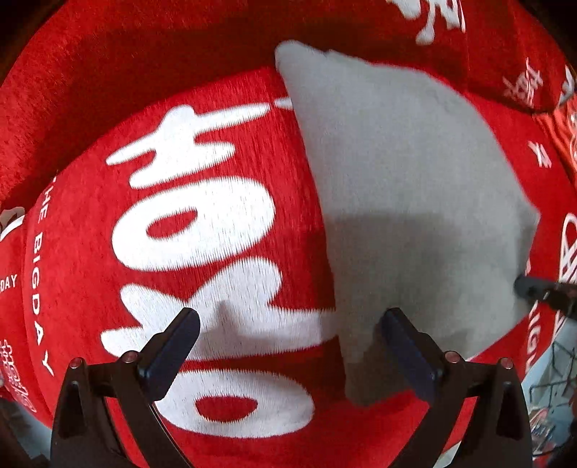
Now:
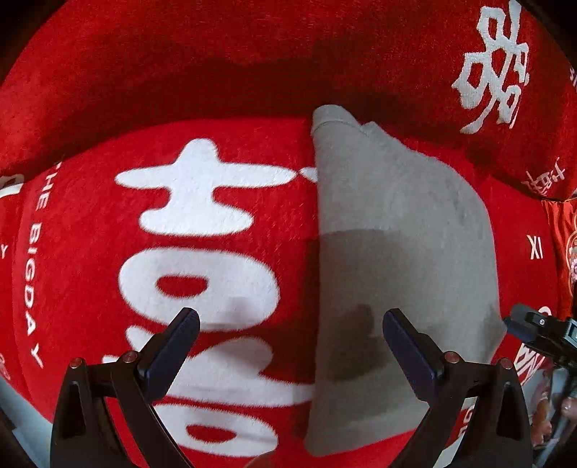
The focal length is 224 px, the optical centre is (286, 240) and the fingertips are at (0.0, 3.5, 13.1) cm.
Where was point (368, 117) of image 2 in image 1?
[325, 47]
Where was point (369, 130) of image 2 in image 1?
[330, 55]
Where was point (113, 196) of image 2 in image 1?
[104, 176]
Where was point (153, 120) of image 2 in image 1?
[133, 105]
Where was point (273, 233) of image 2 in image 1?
[257, 152]
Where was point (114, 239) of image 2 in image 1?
[107, 210]
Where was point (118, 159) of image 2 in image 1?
[106, 148]
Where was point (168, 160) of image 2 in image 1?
[151, 129]
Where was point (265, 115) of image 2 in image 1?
[232, 72]
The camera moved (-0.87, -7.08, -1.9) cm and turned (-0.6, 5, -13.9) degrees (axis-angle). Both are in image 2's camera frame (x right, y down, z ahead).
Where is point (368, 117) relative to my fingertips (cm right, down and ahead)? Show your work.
Same point in image 1: (325, 47)
Lens distortion: too large to triangulate
Estimated depth ≈ 20.7 cm
Right of the camera ≈ 9.0 cm
Down from the camera ≈ -13.5 cm
From the fingertips = (right, down, depth) - fingertips = (9.0, -13.5, 20.7) - (0.0, 3.5, 13.1) = (9.0, -17.0, 7.6) cm
Between the fingers? no
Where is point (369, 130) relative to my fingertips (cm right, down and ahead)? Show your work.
Same point in image 1: (330, 55)
Lens distortion: too large to triangulate
Estimated depth ≈ 20.9 cm
Right of the camera ≈ 9.1 cm
Down from the camera ≈ -12.0 cm
From the fingertips = (right, down, depth) - fingertips = (9.1, -12.0, 20.9) - (0.0, 3.5, 13.1) = (9.1, -15.5, 7.8) cm
Between the fingers? no
